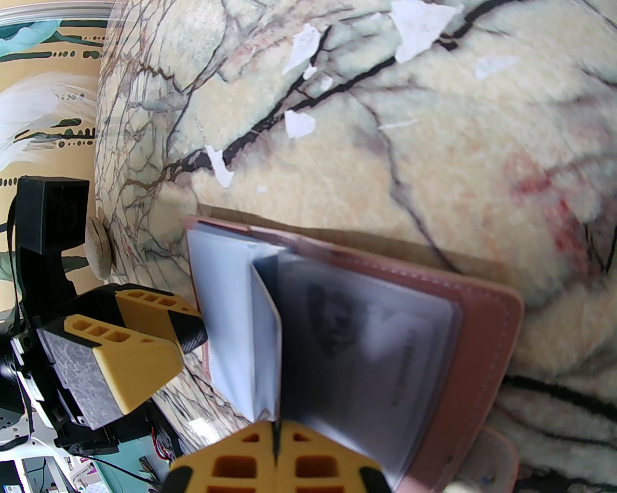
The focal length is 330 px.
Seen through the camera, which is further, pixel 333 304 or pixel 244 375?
pixel 244 375

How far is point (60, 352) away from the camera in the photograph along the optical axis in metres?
0.120

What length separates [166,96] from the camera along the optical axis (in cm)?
20.2

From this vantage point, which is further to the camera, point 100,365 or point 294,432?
point 100,365

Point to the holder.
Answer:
(481, 337)

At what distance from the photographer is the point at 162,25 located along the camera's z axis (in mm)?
205

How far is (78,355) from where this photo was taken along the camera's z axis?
11.8 cm

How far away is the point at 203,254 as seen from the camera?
0.152 metres

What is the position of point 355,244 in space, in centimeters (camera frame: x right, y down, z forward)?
(2.3, -0.1, 9.6)

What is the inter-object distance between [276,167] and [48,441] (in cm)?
40.8

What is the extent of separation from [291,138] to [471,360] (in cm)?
9.2

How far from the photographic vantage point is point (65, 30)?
1.502 ft

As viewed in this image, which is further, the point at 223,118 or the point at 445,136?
the point at 223,118

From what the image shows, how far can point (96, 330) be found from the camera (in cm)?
13.5

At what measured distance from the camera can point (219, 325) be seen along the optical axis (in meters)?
0.155

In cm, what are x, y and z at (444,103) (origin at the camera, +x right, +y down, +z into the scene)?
(4.1, -3.6, 6.6)

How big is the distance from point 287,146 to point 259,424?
9.3cm
